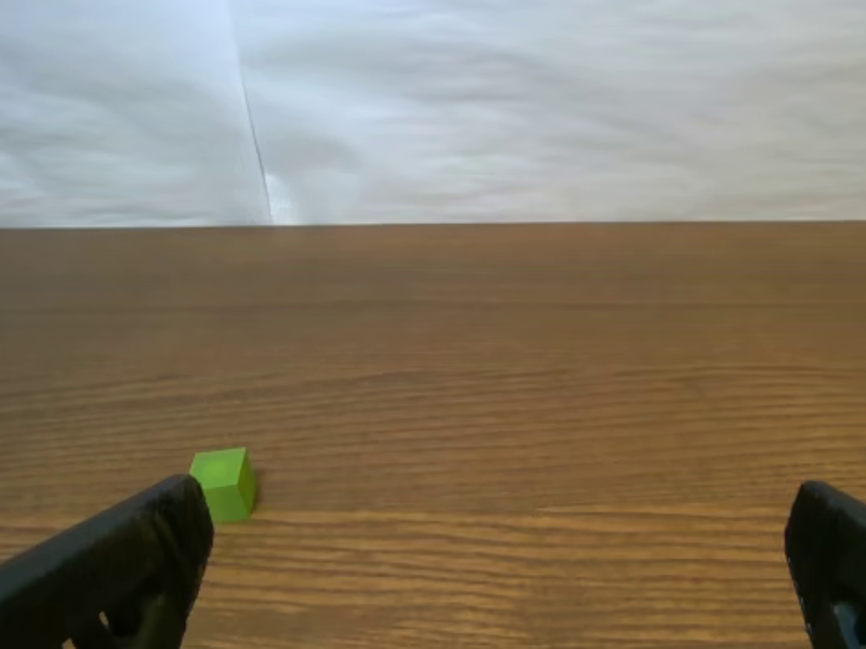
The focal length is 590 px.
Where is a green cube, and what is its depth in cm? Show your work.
Location: (224, 485)
Edge pixels: (217, 452), (235, 522)
Size in pixels = sqrt((235 - 217)**2 + (522 - 452)**2) = 72 px
Real size ~ 3.7 cm
Depth = focal length * real size / size in pixels = 590 * 3.7 / 72 = 30.3 cm
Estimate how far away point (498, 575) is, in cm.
27.8
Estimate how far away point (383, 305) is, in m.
0.487
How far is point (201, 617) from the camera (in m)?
0.260
